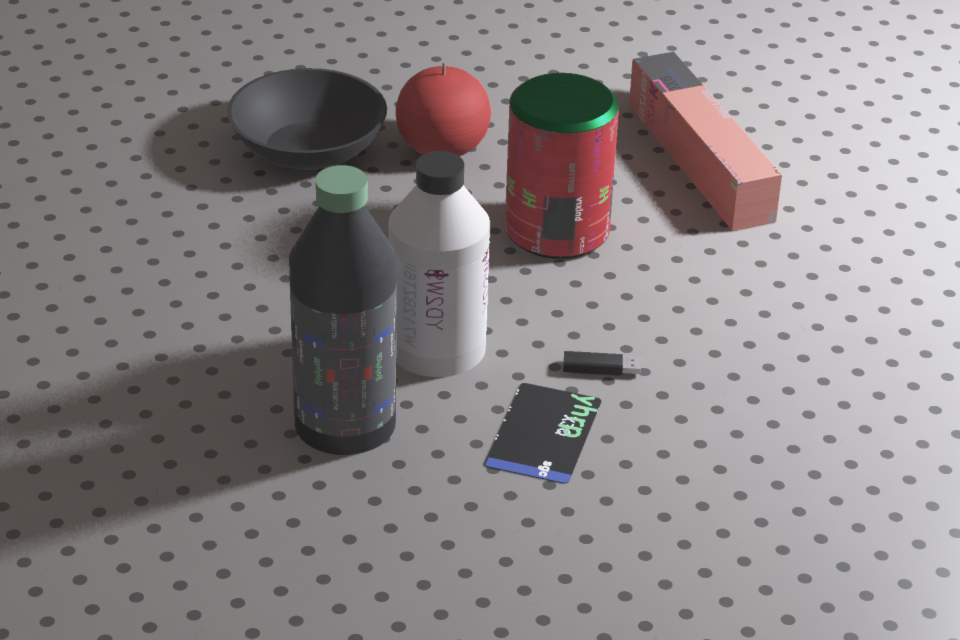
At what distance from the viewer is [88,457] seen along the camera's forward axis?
1.373m

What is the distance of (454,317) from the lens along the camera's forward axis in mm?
1418

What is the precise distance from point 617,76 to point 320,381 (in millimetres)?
503

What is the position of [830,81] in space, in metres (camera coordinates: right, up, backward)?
(0.274, 0.186, -1.751)

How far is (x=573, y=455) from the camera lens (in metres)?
1.385

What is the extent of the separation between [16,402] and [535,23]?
1.964ft

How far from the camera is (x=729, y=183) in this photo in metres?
1.571

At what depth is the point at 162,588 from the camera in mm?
1284

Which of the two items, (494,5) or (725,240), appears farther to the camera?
(494,5)

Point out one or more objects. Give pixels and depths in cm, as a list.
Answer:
- box (705, 141): 160.0 cm

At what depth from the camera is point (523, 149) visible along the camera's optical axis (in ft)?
4.945

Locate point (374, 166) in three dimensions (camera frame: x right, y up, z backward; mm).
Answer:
(-77, 112, -1639)

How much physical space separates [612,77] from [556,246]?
254 mm

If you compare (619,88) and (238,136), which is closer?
(238,136)

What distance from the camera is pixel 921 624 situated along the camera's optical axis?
4.185ft

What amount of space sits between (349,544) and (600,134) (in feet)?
1.148

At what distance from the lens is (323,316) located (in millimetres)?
1318
